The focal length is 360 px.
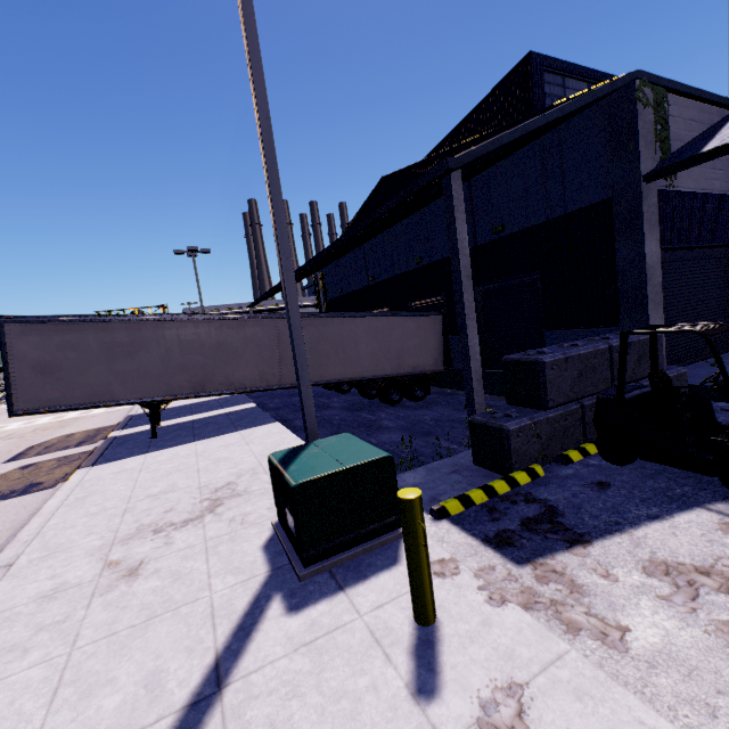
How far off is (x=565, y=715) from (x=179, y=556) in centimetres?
453

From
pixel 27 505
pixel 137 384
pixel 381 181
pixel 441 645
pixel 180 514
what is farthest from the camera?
pixel 381 181

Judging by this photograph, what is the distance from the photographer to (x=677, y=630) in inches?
119

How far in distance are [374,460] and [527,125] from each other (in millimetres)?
7299

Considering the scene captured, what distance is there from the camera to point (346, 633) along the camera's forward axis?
10.7ft

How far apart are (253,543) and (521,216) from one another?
1252 centimetres

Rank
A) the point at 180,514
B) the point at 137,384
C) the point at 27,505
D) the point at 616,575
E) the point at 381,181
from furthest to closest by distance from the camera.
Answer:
the point at 381,181
the point at 137,384
the point at 27,505
the point at 180,514
the point at 616,575

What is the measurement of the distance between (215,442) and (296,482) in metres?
7.30

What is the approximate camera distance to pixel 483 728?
7.80 ft

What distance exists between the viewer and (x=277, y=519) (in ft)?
17.4

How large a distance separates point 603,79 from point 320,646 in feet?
61.1

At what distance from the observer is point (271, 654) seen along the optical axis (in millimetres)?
3154

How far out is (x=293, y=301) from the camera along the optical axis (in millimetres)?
5598

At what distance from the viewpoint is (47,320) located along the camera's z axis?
34.7 ft

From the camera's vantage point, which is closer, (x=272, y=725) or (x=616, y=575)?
(x=272, y=725)

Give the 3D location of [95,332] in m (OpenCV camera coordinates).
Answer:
(-8.19, -0.99, 11.09)

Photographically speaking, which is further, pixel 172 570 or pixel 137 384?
pixel 137 384

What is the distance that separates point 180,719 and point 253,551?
6.70ft

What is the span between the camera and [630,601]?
3.36m

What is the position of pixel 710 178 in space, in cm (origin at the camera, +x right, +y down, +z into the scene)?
(1028, -554, 1084)

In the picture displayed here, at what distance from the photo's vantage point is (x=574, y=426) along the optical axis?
6.89 metres

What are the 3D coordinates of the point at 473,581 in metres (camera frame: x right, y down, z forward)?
(1.10, 2.20, 3.69)

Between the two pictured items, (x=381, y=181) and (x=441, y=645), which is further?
(x=381, y=181)
